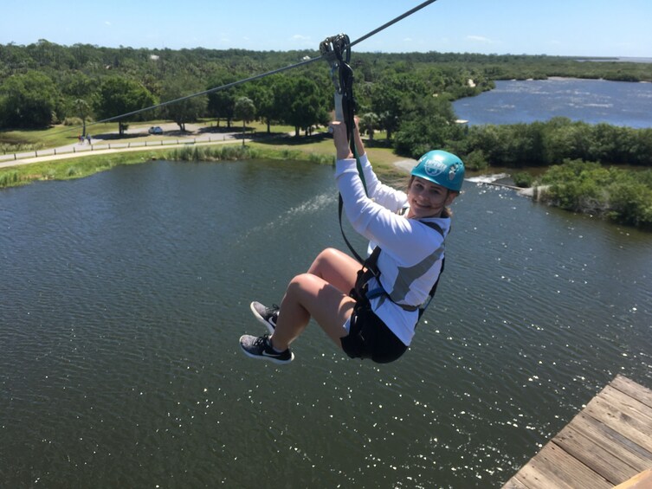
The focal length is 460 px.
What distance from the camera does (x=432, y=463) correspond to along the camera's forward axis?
11031mm

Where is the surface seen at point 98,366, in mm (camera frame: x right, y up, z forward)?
(-6886, -3692, 13820)

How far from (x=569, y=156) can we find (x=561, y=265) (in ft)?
90.2

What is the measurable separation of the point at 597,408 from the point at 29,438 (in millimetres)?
12600

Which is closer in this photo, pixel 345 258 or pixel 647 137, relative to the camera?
pixel 345 258

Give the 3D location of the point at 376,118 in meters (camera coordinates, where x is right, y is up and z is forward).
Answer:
(5.72, 14.39, 52.03)

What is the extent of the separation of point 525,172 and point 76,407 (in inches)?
1452

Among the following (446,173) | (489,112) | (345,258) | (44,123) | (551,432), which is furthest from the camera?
(489,112)

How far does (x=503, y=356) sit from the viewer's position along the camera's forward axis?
1462 cm

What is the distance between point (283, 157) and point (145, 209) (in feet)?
62.1

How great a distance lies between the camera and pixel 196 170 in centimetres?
3788

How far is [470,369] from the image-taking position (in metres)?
14.0

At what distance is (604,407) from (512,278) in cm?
1371

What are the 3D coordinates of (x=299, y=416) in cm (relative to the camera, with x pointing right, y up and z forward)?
(-72, -460, 1220)

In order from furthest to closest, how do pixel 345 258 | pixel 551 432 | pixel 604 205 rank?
pixel 604 205 → pixel 551 432 → pixel 345 258

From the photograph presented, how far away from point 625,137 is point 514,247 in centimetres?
2878

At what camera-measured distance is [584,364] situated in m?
14.4

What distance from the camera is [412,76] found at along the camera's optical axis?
60.1m

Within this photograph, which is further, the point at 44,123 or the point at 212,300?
the point at 44,123

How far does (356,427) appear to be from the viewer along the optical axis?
39.1 feet

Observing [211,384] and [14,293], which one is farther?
[14,293]

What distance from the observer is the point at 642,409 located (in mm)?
6133

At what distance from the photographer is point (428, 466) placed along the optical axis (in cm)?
1097
